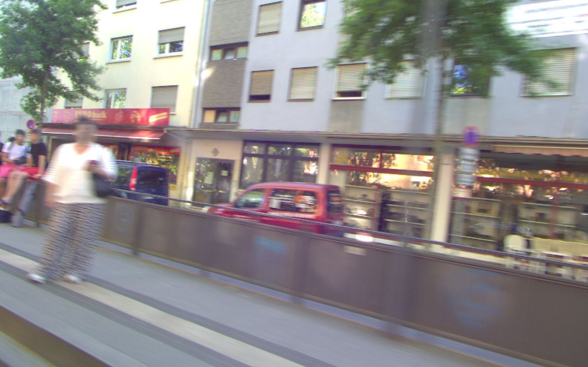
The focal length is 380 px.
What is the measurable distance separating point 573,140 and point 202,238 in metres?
9.33

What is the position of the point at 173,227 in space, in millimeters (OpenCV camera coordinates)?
(-1743, 608, 5393)

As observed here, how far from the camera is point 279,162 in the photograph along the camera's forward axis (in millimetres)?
19173

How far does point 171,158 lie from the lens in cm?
2270

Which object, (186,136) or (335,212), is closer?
(335,212)

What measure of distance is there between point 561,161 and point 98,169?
39.1 ft

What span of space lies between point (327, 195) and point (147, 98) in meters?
14.0

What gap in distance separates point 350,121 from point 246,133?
3867 mm

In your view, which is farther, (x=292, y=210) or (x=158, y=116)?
(x=158, y=116)

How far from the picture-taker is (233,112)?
1695 centimetres

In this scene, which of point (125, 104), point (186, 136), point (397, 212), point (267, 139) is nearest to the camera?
point (397, 212)

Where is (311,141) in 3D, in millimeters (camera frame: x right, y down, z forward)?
(670, -1499, 14520)

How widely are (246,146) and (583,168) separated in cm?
1202

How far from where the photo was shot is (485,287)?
3.51m

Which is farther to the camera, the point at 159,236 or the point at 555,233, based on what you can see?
the point at 555,233

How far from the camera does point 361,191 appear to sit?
14.4 metres

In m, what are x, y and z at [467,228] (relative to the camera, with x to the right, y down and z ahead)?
(5.55, 1.42, 12.51)

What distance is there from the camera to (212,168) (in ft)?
60.8

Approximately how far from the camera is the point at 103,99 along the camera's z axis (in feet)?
70.1

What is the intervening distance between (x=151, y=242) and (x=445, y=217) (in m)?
9.68

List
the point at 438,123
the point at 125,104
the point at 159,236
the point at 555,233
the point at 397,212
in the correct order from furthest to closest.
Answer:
the point at 125,104
the point at 397,212
the point at 555,233
the point at 438,123
the point at 159,236

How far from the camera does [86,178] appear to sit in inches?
150

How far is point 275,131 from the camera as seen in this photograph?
540 inches
